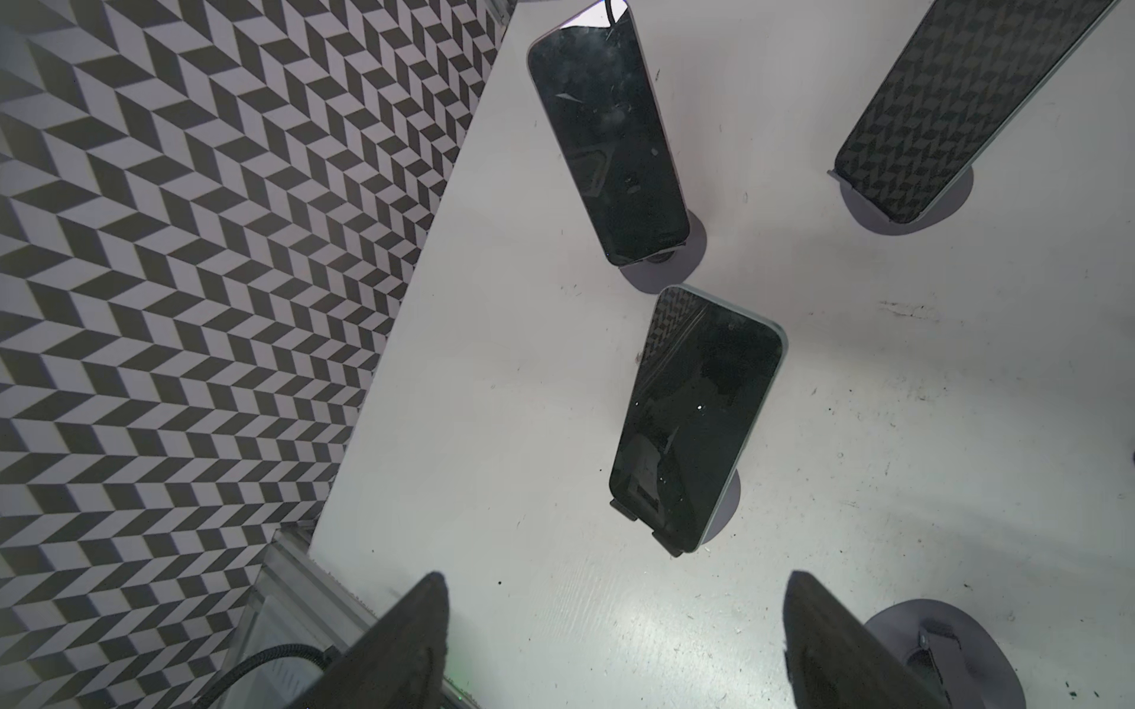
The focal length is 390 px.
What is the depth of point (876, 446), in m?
0.281
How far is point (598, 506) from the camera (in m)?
0.350
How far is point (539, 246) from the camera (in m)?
0.430
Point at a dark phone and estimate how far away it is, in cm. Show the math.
Position in the image: (983, 52)
Edge pixels: (914, 32), (1010, 118)
Apparent size = sqrt((1010 - 914)**2 + (118 - 32)**2) = 129 px
True size ~ 6.7 cm
Depth = focal length * true size / apparent size = 390 * 6.7 / 129 = 20.3 cm
